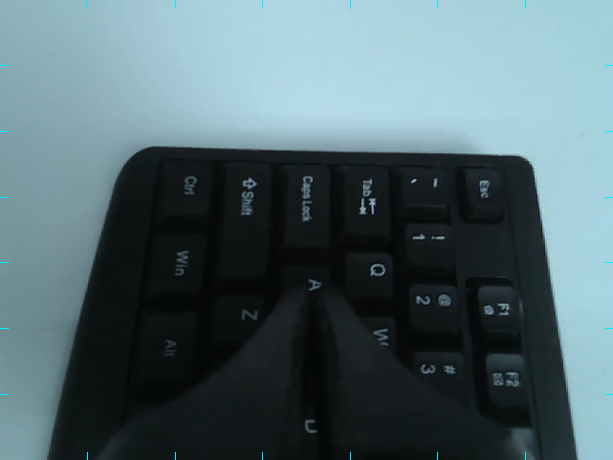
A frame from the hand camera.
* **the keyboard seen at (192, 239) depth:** 0.143 m
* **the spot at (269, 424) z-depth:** 0.056 m
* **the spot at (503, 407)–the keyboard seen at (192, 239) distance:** 0.100 m
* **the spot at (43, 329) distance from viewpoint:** 0.149 m
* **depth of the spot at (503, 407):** 0.131 m
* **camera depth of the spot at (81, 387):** 0.132 m
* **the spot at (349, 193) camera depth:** 0.150 m
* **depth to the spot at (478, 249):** 0.148 m
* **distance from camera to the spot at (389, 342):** 0.135 m
